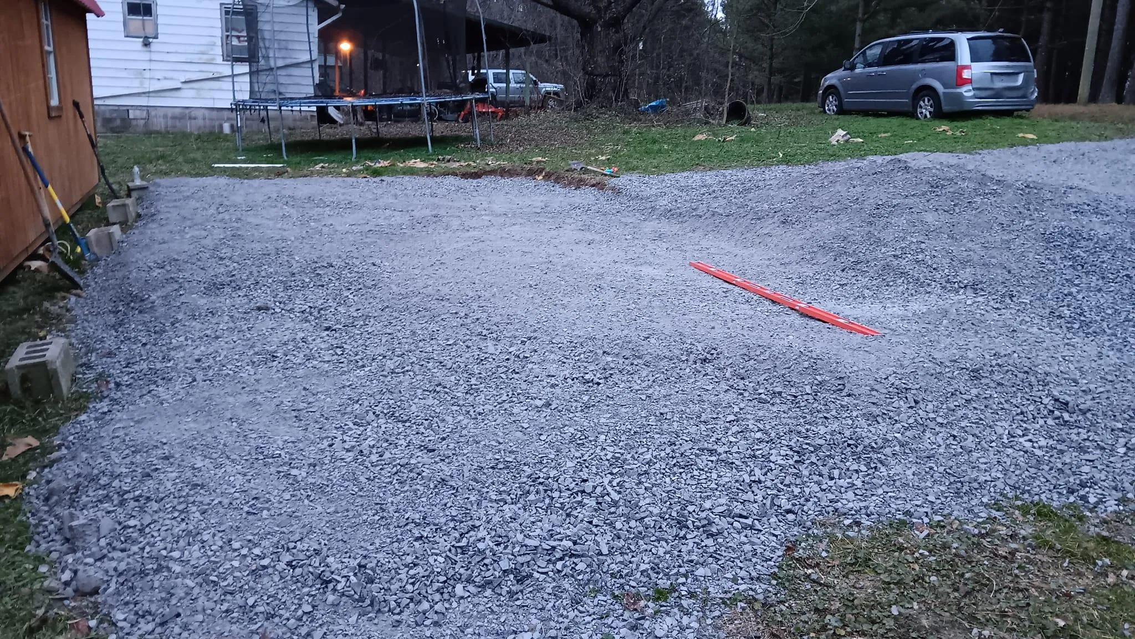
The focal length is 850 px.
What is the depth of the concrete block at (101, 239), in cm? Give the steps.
Endpoints: (84, 236), (121, 236)
Real size ≈ 30.8 cm
Size in pixels = 121 - 84 = 37 px
Depth = focal length · real size / size in pixels = 850 · 30.8 / 37 = 707.6 cm
